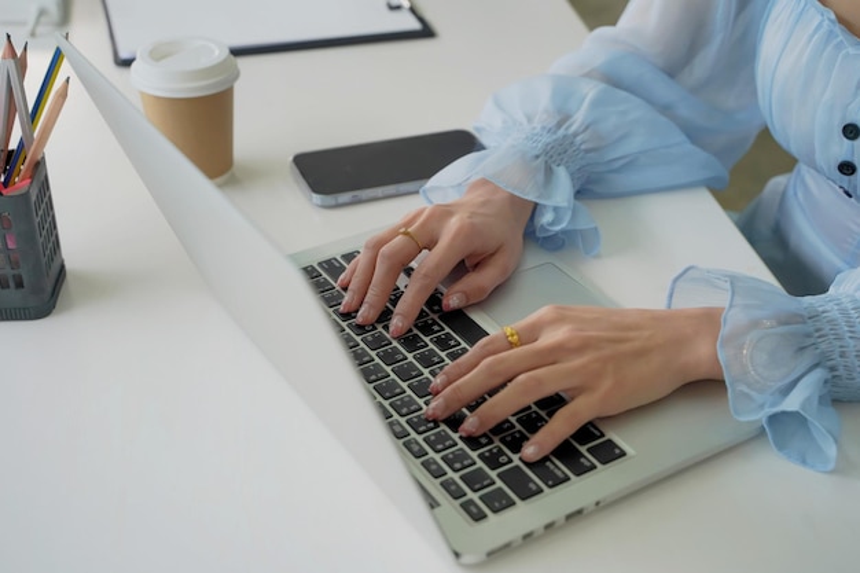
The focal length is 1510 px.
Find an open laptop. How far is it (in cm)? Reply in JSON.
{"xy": [404, 367], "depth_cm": 86.0}
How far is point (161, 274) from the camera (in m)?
0.939
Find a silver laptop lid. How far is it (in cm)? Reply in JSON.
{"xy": [258, 290], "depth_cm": 75.7}
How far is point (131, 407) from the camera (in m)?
0.837
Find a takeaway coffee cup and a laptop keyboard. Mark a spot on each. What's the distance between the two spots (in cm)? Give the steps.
Takeaway coffee cup: pixel (191, 98), depth ≈ 97.6 cm
Laptop keyboard: pixel (436, 441), depth ≈ 80.8 cm
Gap across the image ≈ 25.8 cm
Depth gap = 97.6 - 80.8 = 16.8 cm
Total distance = √(gap across the image² + depth gap²) = √(25.8² + 16.8²) = 30.8 cm
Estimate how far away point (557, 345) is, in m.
0.861
